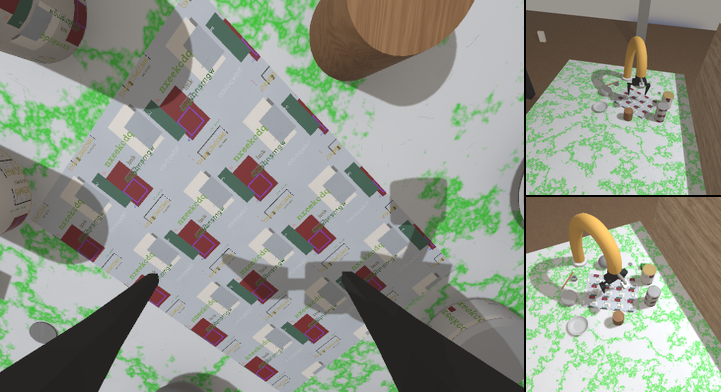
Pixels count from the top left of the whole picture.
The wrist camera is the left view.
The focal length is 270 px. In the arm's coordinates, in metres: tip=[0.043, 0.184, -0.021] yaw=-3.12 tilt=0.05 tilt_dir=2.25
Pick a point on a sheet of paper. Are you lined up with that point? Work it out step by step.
Sheet of paper: at (234, 205)
Where the gripper would land: (247, 234)
Error right in the picture ≈ -0.009 m
Error up in the picture ≈ 0.025 m
Picture right, in the arm's axes = (cos(yaw), sin(yaw)) = (cos(-3.12), sin(-3.12)) = (-1.000, -0.022)
Picture up, in the arm's axes = (-sin(yaw), cos(yaw)) = (0.022, -1.000)
Move = error right · picture right + error up · picture up = -0.009 · (-1.000, -0.022) + 0.025 · (0.022, -1.000) = (0.010, -0.025) m
Target = tip + move = (0.043, 0.184) + (0.010, -0.025) = (0.053, 0.159) m
Distance to move = √(0.010² + (-0.025)²) = 0.027 m
Lined up (within 0.02 m)? 0.027 ≥ 0.02, so no
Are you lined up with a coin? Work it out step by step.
Coin: at (42, 332)
Where the gripper would land: (247, 234)
Error right in the picture ≈ -0.197 m
Error up in the picture ≈ -0.094 m
Picture right, in the arm's axes = (cos(yaw), sin(yaw)) = (cos(-3.12), sin(-3.12)) = (-1.000, -0.022)
Picture up, in the arm's axes = (-sin(yaw), cos(yaw)) = (0.022, -1.000)
Move = error right · picture right + error up · picture up = -0.197 · (-1.000, -0.022) + (-0.094) · (0.022, -1.000) = (0.195, 0.098) m
Target = tip + move = (0.043, 0.184) + (0.195, 0.098) = (0.238, 0.282) m
Distance to move = √(0.195² + 0.098²) = 0.218 m
Lined up (within 0.02 m)? 0.218 ≥ 0.02, so no
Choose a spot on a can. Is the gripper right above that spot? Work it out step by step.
Can: at (491, 336)
Where the gripper would land: (247, 234)
Error right in the picture ≈ 0.196 m
Error up in the picture ≈ -0.082 m
Picture right, in the arm's axes = (cos(yaw), sin(yaw)) = (cos(-3.12), sin(-3.12)) = (-1.000, -0.022)
Picture up, in the arm's axes = (-sin(yaw), cos(yaw)) = (0.022, -1.000)
Move = error right · picture right + error up · picture up = 0.196 · (-1.000, -0.022) + (-0.082) · (0.022, -1.000) = (-0.198, 0.078) m
Target = tip + move = (0.043, 0.184) + (-0.198, 0.078) = (-0.155, 0.262) m
Distance to move = √((-0.198)² + 0.078²) = 0.213 m
Lined up (within 0.02 m)? 0.213 ≥ 0.02, so no
